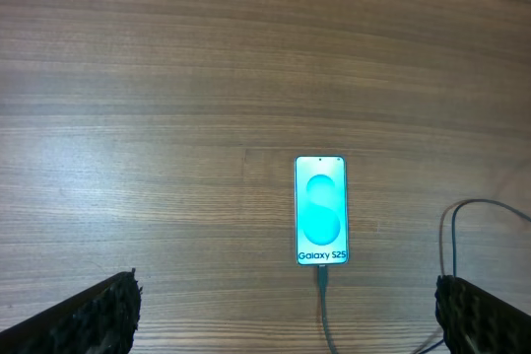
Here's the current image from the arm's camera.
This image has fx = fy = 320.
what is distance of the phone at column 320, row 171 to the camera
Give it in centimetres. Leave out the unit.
43.7
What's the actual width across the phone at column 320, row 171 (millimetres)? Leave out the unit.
69
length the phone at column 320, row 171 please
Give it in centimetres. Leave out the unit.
14.4
